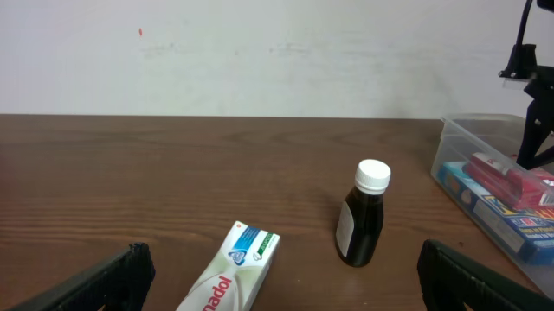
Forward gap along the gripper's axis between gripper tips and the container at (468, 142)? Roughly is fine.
About 26 centimetres.

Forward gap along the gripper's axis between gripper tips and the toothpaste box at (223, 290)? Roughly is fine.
About 9 centimetres.

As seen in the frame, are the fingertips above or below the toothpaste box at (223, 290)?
Above.

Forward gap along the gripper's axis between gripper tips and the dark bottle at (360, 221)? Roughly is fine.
About 14 centimetres.

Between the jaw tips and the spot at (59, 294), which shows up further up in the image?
The jaw tips.

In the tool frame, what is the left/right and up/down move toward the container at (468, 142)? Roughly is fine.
Right 24 centimetres and down 7 centimetres.

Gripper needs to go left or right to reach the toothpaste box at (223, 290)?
Left.

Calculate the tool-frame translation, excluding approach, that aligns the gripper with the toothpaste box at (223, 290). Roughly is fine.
Left 5 centimetres and down 13 centimetres.

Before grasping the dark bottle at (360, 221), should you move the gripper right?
Yes.

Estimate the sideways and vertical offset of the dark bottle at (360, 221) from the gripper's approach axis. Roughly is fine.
Right 8 centimetres and down 10 centimetres.

